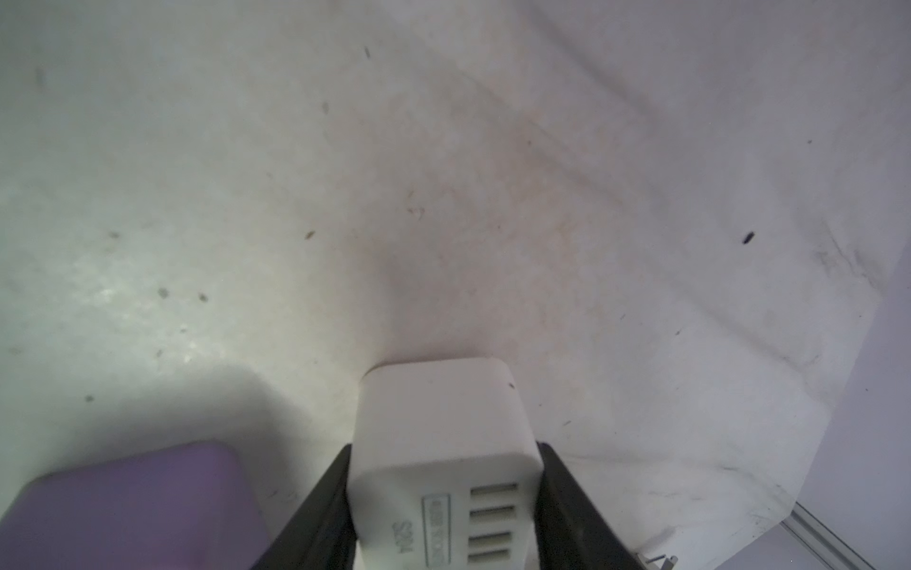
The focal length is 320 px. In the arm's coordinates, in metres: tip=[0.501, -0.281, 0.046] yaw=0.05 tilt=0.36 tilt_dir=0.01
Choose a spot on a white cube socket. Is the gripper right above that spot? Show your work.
White cube socket: at (440, 433)
Where the gripper would land: (450, 461)
Error right in the picture ≈ -0.005 m
Error up in the picture ≈ 0.021 m
Picture right, in the arm's axes = (cos(yaw), sin(yaw)) = (cos(0.05), sin(0.05)) = (0.999, 0.050)
Picture up, in the arm's axes = (-sin(yaw), cos(yaw)) = (-0.050, 0.999)
Move = error right × picture right + error up × picture up = -0.005 × (0.999, 0.050) + 0.021 × (-0.050, 0.999) = (-0.006, 0.021) m
Goal = tip + move = (0.501, -0.281) + (-0.006, 0.021) = (0.495, -0.260) m
Distance to move = √((-0.006)² + 0.021²) = 0.022 m
Lined up (within 0.02 m)? 0.022 ≥ 0.02, so no
